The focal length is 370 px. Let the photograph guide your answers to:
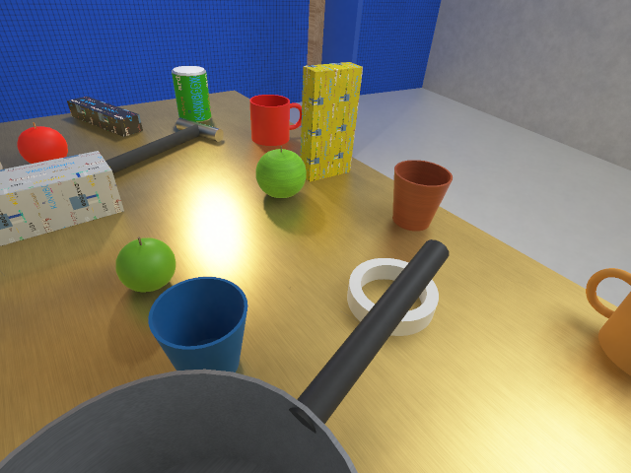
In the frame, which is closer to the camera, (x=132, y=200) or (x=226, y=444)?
(x=226, y=444)

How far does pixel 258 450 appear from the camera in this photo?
0.277 metres

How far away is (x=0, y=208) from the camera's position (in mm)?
464

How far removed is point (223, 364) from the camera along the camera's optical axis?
1.058 feet

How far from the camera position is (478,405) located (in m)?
0.346

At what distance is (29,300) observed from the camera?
16.40 inches

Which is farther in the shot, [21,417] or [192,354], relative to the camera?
[21,417]

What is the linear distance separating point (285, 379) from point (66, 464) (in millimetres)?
181

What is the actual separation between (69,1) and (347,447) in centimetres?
288.5

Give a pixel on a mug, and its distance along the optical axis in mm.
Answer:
(271, 119), 753 mm

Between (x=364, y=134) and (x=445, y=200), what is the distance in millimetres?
985

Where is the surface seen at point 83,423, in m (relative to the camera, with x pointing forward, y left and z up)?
(0.215, 0.134, -0.108)

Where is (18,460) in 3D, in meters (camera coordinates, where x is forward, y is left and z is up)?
(0.191, 0.153, -0.115)

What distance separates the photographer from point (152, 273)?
405 mm

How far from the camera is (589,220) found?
1999 millimetres

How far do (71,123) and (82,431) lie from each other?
32.03 inches

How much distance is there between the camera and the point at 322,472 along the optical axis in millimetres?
228

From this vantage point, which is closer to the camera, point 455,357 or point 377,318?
point 377,318

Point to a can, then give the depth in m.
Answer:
[191,93], 0.819 m

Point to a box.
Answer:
[328,117]
